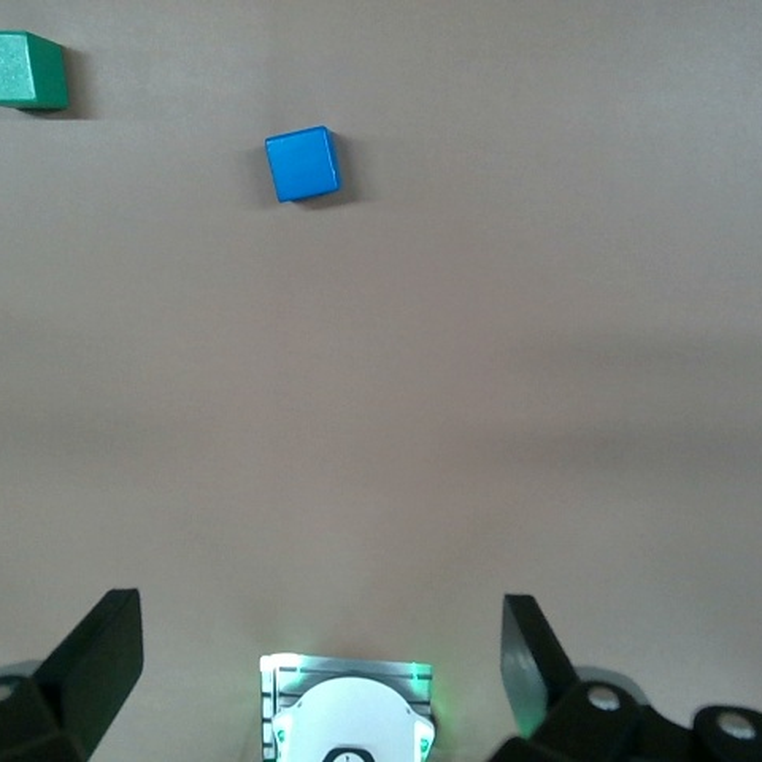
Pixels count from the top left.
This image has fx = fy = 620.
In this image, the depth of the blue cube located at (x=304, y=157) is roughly 478 mm.
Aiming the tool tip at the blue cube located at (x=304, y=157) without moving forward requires 37 mm to the left and 198 mm up.
